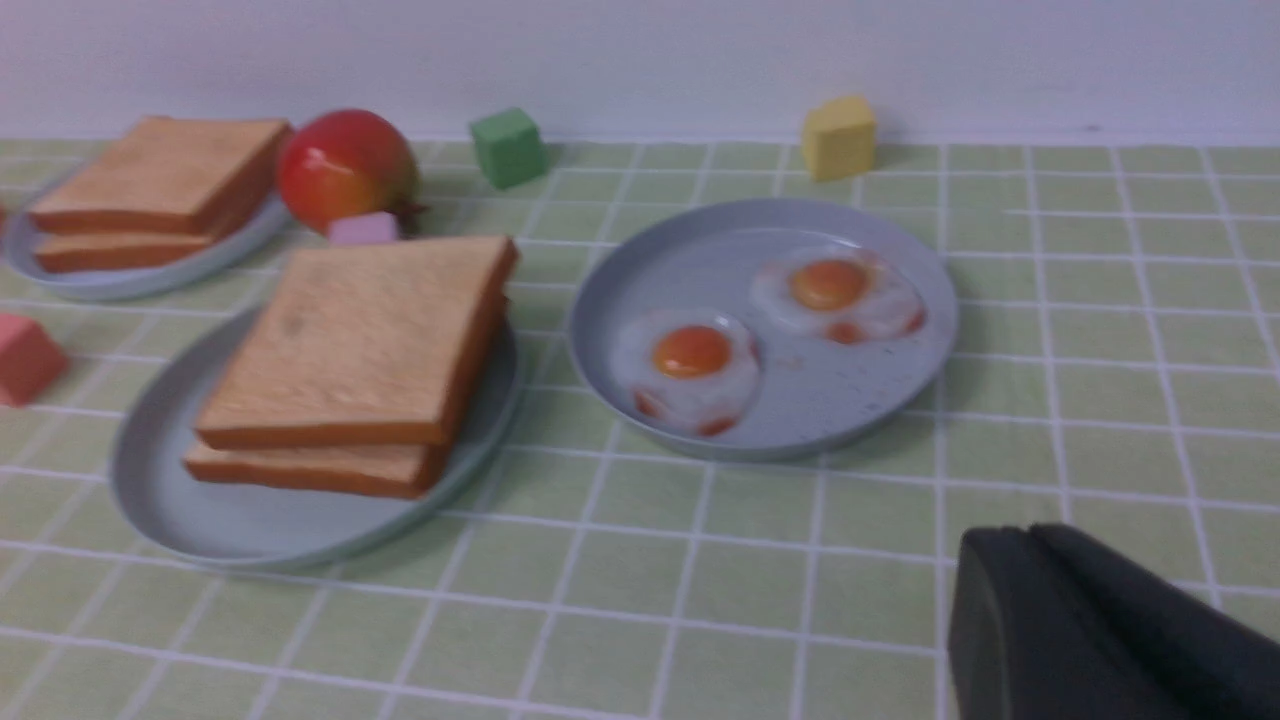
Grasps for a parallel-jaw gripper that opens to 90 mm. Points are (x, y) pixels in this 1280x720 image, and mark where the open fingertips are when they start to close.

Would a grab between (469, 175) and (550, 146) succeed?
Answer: Yes

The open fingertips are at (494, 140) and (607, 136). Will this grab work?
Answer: No

